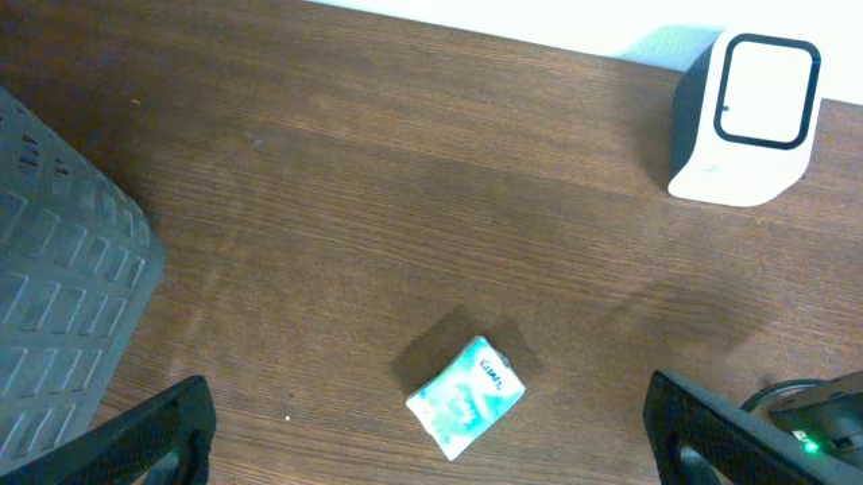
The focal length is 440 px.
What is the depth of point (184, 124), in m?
0.41
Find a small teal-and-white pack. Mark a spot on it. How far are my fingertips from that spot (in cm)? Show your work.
Where the fingertips would meet: pixel (428, 398), depth ≈ 9.5 cm
Small teal-and-white pack: pixel (468, 396), depth ≈ 31.7 cm
Ahead = object depth - fingertip depth = 31.7 - 9.5 = 22.2 cm
Right of the fingertips ≈ 2.7 cm
Down from the fingertips ≈ 7.7 cm
Total distance = sqrt(ahead^2 + right^2 + down^2) = sqrt(22.2^2 + 2.7^2 + 7.7^2) = 23.7 cm
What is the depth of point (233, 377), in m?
0.34
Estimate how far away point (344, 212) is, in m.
0.39
